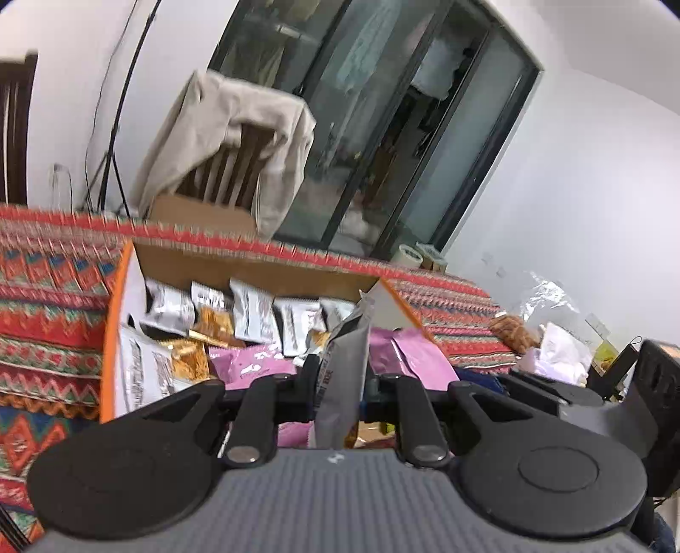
Is the distance from the camera to the spot at (229, 68) greater than the distance to the spot at (441, 148)? Reply YES or NO.
NO
Length of the straight line joining the spot at (338, 204) and the spot at (272, 211) in meters?
approximately 1.088 m
If you measured from the camera, would the spot at (512, 362) or the spot at (338, 204) be closer?
the spot at (512, 362)
What is the direct line distance between the spot at (441, 148) and the spot at (512, 362) in meters?
approximately 2.074 m
How far away does the spot at (417, 467) sit from the point where this was shot in meters?
approximately 0.057 m
camera to the spot at (272, 211) distance pls
Answer in meters.
approximately 1.150 m
